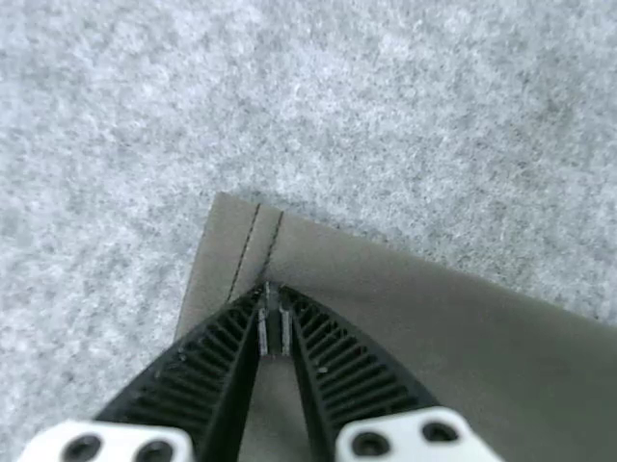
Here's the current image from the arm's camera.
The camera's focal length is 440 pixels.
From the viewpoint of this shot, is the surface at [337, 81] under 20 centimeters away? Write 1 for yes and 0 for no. 1
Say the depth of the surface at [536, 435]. Around 13.5 centimeters
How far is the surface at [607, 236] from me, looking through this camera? Around 13.3 centimeters
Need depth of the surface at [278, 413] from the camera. Around 12.8 centimeters
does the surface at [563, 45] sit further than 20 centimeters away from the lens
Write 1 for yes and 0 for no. 0
